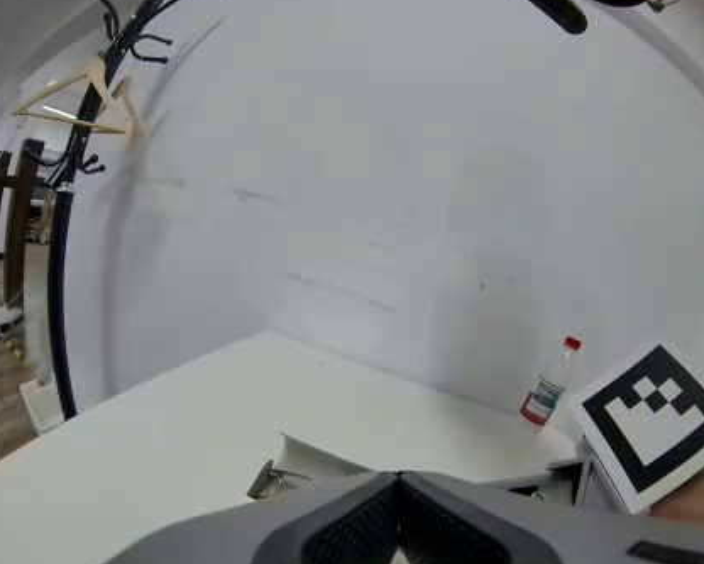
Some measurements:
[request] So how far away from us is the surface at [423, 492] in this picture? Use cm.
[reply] Approximately 6.9 centimeters.
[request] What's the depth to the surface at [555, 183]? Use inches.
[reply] Approximately 19.1 inches.
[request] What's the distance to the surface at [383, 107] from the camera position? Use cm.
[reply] Approximately 57.1 centimeters.
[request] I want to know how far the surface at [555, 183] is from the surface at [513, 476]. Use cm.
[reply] Approximately 63.0 centimeters.
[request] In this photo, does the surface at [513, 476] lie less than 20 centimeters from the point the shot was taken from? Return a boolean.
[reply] False
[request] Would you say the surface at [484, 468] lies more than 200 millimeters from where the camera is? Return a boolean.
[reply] True
